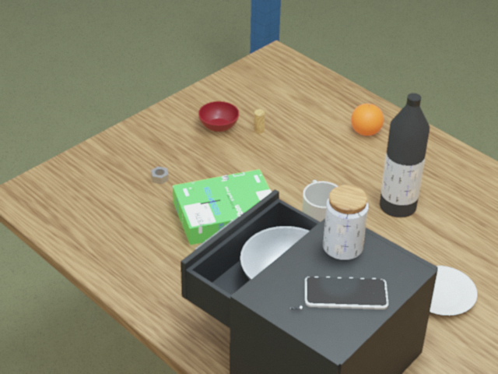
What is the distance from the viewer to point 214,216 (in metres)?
2.288

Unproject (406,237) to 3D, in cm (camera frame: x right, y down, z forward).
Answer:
(35.8, 11.4, 232.4)

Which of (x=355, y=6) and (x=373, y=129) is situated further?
(x=355, y=6)

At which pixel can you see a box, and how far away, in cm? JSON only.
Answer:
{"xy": [216, 202], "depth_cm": 232.5}

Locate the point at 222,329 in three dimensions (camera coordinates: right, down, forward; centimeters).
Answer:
(-5.5, 29.2, 210.2)

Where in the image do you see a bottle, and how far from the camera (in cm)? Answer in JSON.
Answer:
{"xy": [405, 160], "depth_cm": 226.4}

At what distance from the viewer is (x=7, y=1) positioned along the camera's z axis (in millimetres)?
4782

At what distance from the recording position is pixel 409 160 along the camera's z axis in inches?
89.16

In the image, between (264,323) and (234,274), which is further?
(234,274)

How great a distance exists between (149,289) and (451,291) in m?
0.648

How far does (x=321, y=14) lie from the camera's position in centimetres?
475.0

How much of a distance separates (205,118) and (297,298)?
2.925 ft

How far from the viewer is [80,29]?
15.112 feet

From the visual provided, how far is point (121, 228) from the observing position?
232.8 centimetres

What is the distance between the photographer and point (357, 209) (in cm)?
184.7

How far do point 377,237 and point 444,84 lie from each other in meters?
2.482

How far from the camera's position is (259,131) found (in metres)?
2.604

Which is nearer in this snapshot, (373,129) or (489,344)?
(489,344)

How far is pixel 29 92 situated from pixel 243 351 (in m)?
2.582
